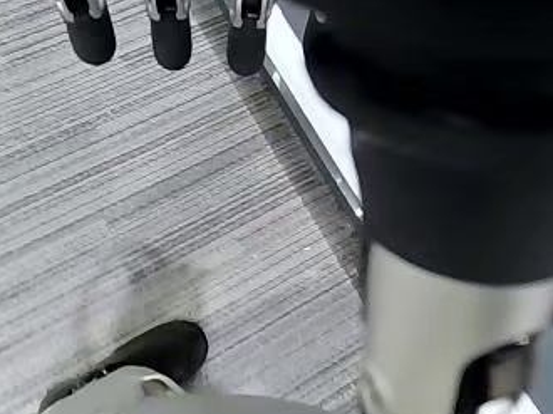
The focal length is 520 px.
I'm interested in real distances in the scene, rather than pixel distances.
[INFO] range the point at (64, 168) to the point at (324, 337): 37.4 centimetres
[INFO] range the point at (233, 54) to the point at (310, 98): 37.9 centimetres
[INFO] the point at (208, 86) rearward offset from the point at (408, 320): 61.0 centimetres
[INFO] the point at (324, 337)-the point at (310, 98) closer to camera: the point at (310, 98)
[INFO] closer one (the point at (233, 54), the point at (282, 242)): the point at (233, 54)
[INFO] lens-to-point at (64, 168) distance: 62.4 centimetres
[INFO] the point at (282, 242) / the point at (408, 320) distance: 57.6 centimetres
